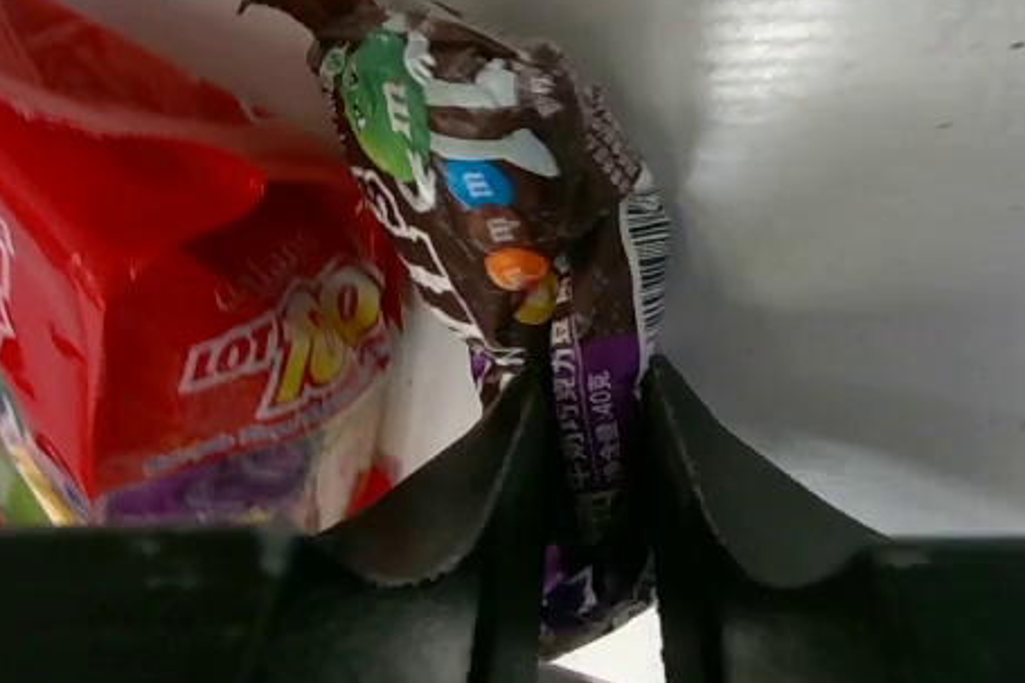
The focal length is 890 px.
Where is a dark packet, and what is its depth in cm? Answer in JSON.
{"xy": [498, 172], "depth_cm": 10.6}
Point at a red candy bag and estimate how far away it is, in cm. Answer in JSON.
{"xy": [134, 278], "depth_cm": 10.5}
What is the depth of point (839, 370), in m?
0.135
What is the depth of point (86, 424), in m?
0.118
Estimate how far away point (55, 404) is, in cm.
12.2
